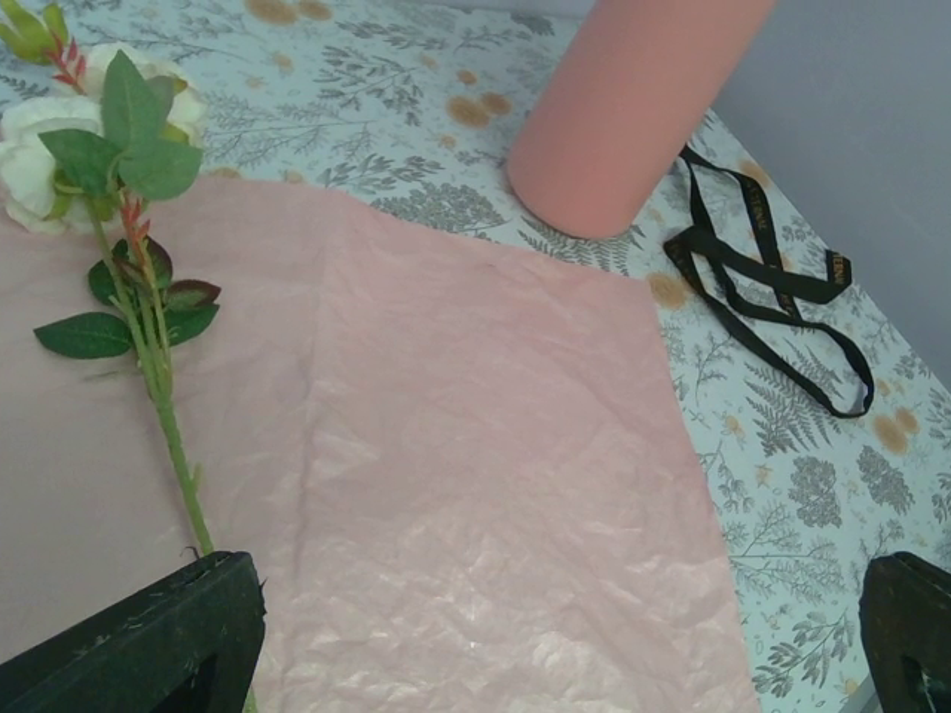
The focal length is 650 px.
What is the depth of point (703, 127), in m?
0.771
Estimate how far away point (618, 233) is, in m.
0.576
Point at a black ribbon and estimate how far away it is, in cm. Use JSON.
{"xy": [699, 241], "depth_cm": 60.8}
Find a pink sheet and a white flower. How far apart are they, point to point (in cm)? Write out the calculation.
Pink sheet: pixel (431, 424), depth: about 38.6 cm
White flower: pixel (17, 159), depth: about 32.0 cm
Gap in the image plane: about 24.2 cm
Depth gap = 38.6 - 32.0 = 6.6 cm
Straight-line distance = sqrt(gap in the image plane^2 + depth gap^2) = sqrt(24.2^2 + 6.6^2) = 25.1 cm
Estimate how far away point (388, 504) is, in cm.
34.7
